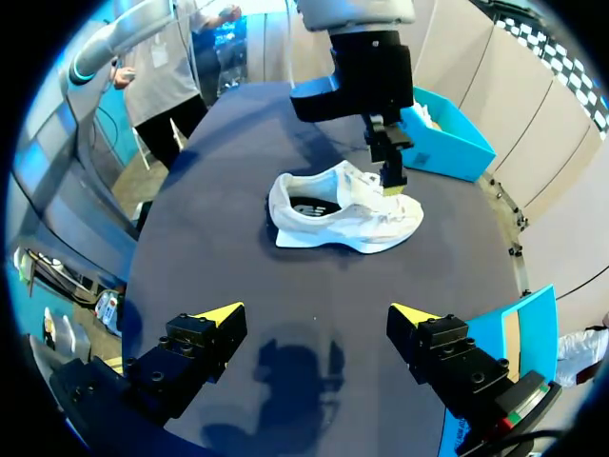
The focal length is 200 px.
> Tell me the distance between the camera and the spot at <424, 255>. (in inches)
About 14.4 in.
> Please tell me the depth of the spot at <203, 324> as seen from the camera. (in inches)
About 2.9 in.
> In this picture, how far from the camera is the spot at <173, 173>? (in inches)
About 16.3 in.
> What is the Euclidean distance between the spot at <173, 173> and the spot at <405, 274>? (in inches)
About 23.6 in.
> Are the camera and the spot at <447, 266> more than 7 in apart? Write 1 for yes and 0 for no.
1
> the depth at the spot at <212, 118>? (in inches)
About 21.5 in.
> Could you figure out which of the spot at <403, 179> and the spot at <405, 274> is farther away?
The spot at <405, 274>.
